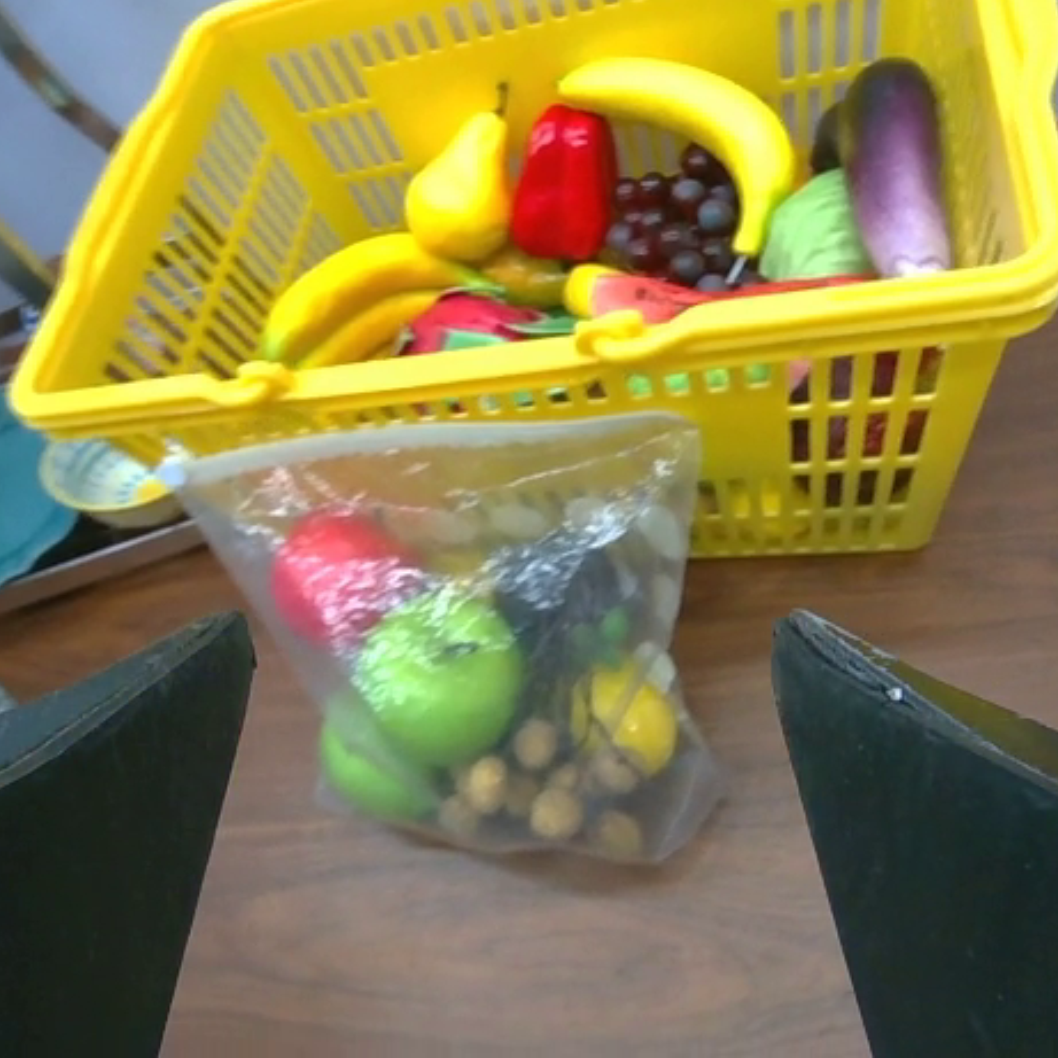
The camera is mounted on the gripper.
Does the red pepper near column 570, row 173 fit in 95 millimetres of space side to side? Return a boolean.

True

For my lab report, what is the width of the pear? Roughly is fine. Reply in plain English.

Just about 65 millimetres.

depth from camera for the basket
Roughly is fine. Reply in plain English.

About 603 millimetres from the camera.

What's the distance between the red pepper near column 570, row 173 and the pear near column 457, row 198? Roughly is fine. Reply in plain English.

My estimate is 74 millimetres.

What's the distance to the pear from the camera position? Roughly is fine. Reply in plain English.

The depth is 569 millimetres.

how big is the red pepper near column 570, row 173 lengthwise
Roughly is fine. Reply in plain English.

Approximately 88 millimetres.

